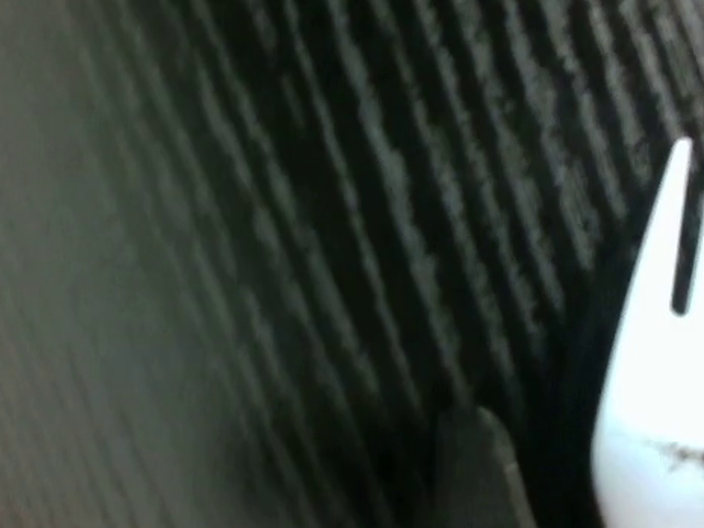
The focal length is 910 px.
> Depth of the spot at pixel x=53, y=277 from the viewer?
approx. 0.124 metres
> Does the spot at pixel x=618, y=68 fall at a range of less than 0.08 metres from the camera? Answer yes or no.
no
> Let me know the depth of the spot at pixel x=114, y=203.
approx. 0.123 metres
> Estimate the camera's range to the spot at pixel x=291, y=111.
approx. 0.121 metres
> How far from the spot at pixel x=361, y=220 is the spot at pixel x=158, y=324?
approx. 0.031 metres
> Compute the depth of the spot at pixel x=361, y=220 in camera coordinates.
approx. 0.121 metres
